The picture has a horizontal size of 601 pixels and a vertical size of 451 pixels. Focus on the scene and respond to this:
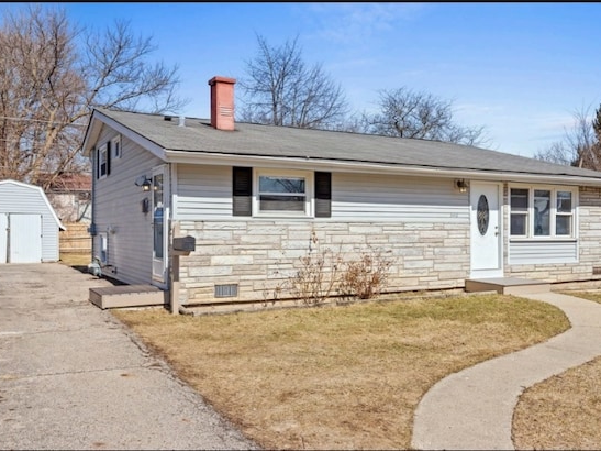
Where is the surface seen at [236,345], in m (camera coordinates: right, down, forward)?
(-0.77, 1.45, 6.43)

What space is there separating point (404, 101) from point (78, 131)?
66.3 ft

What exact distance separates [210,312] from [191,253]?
1.09 metres

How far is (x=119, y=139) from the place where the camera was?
1303cm

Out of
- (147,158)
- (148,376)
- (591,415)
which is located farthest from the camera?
(147,158)

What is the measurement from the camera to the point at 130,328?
7.42 meters

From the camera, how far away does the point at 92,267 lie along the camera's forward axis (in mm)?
14830

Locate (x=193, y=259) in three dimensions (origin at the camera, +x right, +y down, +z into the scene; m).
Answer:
(-1.79, 0.56, 8.98)

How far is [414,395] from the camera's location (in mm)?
4528

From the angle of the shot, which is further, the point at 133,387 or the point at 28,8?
the point at 28,8

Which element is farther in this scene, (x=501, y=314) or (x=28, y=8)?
(x=28, y=8)

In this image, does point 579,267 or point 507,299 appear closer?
point 507,299

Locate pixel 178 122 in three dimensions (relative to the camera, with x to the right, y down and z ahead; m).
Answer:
(-2.76, -2.32, 12.11)

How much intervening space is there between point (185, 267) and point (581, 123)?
1464 inches

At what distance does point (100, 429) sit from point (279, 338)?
134 inches

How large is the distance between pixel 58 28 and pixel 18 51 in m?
2.52

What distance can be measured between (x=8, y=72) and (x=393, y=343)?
30142 mm

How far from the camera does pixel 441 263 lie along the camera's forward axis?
1157cm

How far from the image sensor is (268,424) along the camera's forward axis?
3.84m

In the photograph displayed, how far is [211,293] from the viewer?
30.1ft

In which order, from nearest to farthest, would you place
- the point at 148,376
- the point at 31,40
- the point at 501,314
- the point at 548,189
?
the point at 148,376, the point at 501,314, the point at 548,189, the point at 31,40

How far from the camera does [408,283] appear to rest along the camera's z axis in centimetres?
1116

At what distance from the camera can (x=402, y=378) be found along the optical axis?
5032mm
